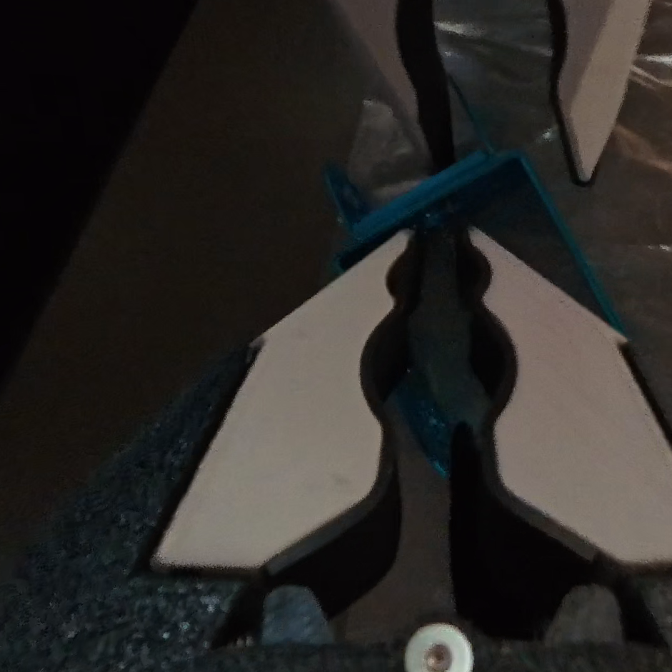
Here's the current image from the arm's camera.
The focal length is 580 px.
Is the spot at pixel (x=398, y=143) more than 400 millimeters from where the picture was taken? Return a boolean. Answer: False
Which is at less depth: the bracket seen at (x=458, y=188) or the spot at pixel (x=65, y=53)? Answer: The bracket seen at (x=458, y=188).
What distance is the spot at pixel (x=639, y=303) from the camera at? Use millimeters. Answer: Around 141 millimeters.
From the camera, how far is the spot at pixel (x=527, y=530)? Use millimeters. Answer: Around 67 millimeters.
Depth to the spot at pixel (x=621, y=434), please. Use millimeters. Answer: Around 73 millimeters.
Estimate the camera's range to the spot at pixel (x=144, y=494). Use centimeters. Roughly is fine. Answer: Around 8 centimeters.
